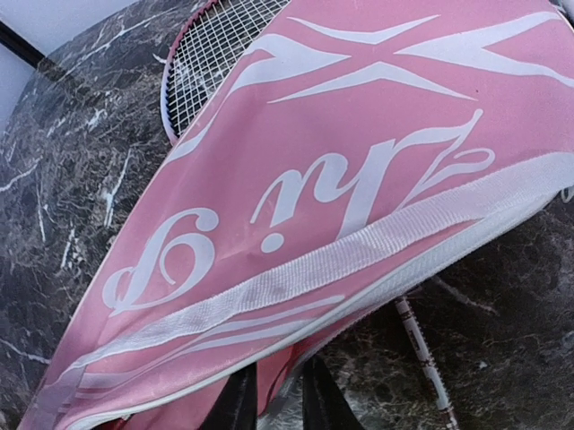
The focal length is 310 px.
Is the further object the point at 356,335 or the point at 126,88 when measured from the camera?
the point at 126,88

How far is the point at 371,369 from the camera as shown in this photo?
13.4 cm

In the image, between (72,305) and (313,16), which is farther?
(72,305)

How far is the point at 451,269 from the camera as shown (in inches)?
5.35

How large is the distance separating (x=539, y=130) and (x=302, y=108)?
0.423ft

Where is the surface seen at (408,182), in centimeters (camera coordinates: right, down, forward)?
(6.1, -1.6, 13.6)

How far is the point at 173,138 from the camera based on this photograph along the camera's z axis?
218mm

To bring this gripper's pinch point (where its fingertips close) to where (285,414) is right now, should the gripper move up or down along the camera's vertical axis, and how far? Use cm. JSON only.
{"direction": "down", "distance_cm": 5.4}

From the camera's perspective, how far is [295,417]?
13.8 centimetres

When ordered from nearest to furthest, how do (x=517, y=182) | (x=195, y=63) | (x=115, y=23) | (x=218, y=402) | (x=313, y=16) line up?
(x=218, y=402) → (x=517, y=182) → (x=313, y=16) → (x=195, y=63) → (x=115, y=23)

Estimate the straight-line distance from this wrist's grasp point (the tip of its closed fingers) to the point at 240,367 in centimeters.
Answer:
1.5

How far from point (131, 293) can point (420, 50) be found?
8.92 inches

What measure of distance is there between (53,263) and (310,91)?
27.5cm

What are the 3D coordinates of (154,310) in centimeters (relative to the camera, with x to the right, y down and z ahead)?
(-7.0, 5.4, 15.9)

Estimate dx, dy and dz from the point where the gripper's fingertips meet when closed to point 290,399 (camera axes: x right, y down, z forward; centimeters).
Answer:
(0.6, 4.5, 4.8)

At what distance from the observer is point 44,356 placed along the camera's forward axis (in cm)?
21.4

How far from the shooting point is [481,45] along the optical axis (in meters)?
0.137

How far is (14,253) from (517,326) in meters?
0.474

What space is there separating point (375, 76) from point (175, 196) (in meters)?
0.135

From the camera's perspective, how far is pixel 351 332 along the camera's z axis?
14.4 cm

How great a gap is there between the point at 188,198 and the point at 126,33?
0.326 metres

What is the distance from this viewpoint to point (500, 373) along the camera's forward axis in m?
0.111

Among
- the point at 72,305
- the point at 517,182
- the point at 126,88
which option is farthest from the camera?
the point at 126,88

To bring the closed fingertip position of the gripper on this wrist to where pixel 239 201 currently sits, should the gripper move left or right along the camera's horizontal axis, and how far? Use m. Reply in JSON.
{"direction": "left", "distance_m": 0.021}

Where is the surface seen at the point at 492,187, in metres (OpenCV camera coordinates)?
(0.096, -0.012, 0.114)

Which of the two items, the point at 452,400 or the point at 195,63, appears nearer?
the point at 452,400

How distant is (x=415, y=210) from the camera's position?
0.424 feet
